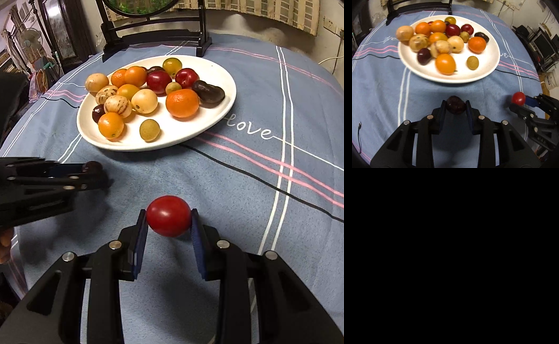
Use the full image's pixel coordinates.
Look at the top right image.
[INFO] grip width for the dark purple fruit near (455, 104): 3 centimetres
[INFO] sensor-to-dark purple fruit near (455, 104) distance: 11 centimetres
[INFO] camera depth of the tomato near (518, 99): 10 centimetres
